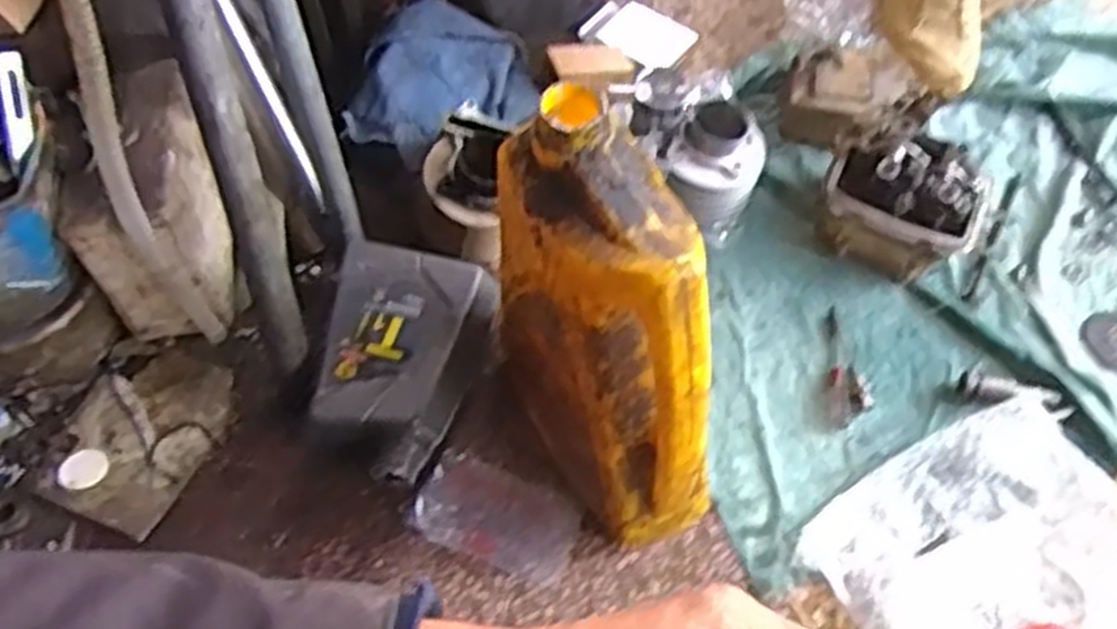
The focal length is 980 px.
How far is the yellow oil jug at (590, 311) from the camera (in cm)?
69.1
